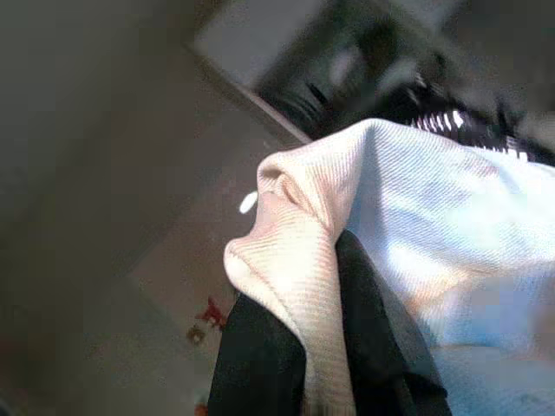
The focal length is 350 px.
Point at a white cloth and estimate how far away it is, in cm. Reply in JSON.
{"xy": [446, 216], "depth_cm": 10.3}
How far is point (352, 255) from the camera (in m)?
0.07
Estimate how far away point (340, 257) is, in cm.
7.0
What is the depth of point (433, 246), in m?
0.11
